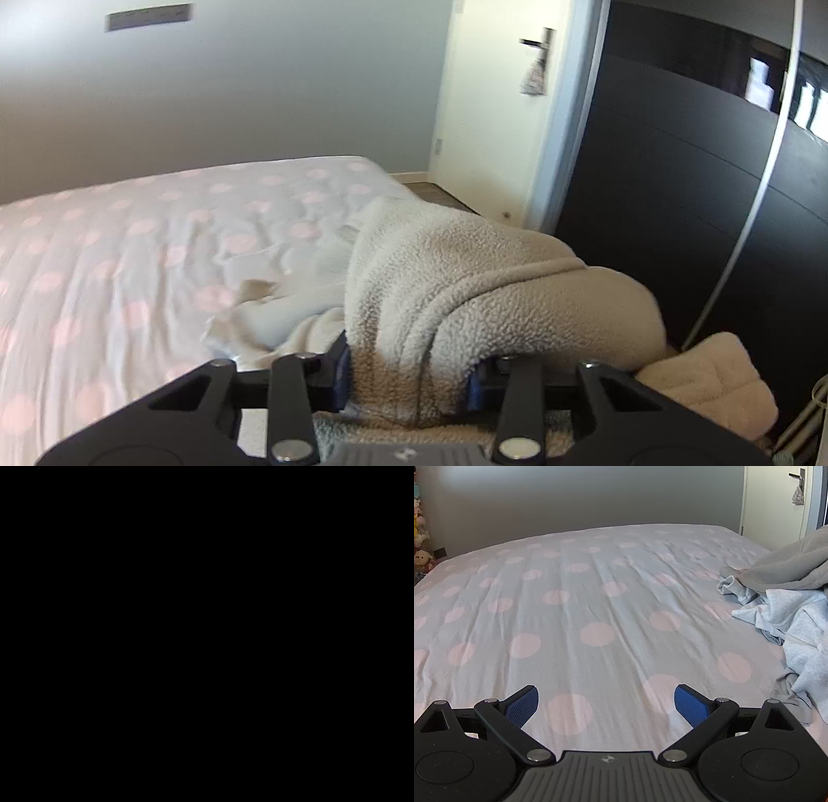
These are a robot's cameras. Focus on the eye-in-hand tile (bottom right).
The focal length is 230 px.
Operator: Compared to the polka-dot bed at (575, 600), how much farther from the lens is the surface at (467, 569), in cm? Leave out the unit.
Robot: 21.8
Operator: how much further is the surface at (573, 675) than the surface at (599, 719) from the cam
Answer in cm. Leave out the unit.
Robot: 6.2
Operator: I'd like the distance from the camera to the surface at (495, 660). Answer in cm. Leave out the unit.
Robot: 40.3
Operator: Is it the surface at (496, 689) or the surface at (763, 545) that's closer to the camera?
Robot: surface at (496, 689)
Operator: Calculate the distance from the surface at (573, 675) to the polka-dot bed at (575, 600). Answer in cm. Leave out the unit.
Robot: 23.8
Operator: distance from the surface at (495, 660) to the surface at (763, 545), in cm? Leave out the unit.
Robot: 230.3
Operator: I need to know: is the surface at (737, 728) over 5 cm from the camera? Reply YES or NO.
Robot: YES
